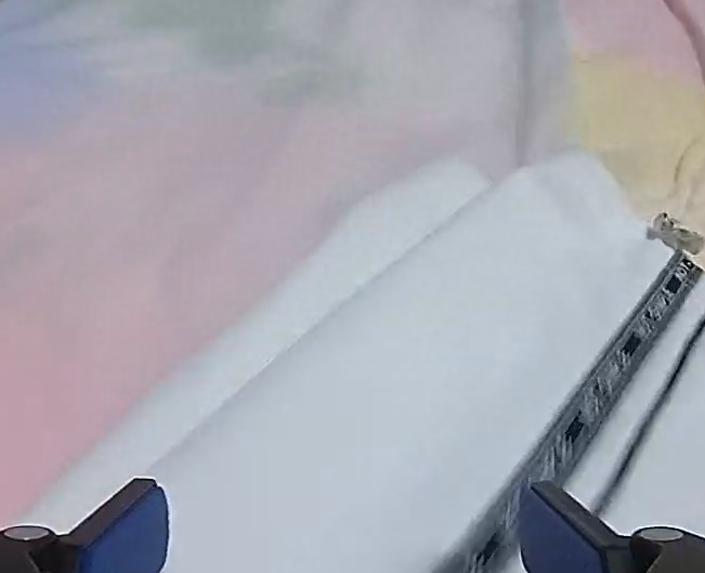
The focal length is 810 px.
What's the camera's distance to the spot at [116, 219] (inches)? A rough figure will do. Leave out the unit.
13

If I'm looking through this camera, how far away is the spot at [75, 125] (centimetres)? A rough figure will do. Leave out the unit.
39

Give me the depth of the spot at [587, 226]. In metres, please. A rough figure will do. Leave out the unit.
0.34

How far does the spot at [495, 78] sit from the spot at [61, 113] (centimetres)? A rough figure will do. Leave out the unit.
26

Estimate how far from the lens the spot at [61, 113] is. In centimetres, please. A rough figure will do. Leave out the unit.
39

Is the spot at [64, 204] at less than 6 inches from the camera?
No.

